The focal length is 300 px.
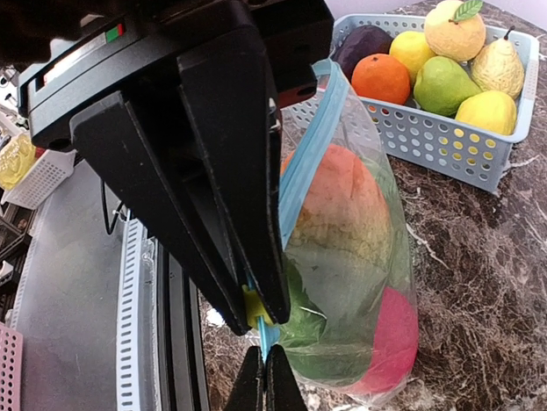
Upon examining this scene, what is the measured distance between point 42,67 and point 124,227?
410 mm

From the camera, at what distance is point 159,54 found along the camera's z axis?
2.38 inches

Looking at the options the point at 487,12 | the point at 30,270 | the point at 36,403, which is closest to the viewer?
the point at 36,403

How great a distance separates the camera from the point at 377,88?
12.50 inches

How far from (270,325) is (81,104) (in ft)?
0.277

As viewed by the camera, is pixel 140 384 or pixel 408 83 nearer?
pixel 140 384

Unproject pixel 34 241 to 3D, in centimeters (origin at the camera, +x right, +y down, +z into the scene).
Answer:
(-57.4, 8.6, 56.2)

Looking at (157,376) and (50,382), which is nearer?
(157,376)

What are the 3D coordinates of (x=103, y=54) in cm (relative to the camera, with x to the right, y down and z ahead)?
(-4.4, -3.9, 6.2)

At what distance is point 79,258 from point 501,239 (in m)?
0.588

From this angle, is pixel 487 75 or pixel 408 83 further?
pixel 408 83

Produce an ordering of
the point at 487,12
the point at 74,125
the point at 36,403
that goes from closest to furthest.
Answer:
the point at 74,125
the point at 36,403
the point at 487,12

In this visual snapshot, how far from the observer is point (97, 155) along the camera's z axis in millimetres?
65

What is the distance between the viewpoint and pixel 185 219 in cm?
7.1

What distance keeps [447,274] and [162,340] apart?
0.958 ft

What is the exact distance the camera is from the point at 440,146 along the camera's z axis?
247 millimetres

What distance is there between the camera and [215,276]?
77 mm

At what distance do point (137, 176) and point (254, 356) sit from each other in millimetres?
61

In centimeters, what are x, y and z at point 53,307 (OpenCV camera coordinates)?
(-37.3, 17.5, 39.5)

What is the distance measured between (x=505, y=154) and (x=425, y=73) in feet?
0.462

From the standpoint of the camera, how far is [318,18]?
75 mm

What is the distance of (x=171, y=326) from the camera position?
0.299 meters

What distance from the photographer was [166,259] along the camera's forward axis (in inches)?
14.15
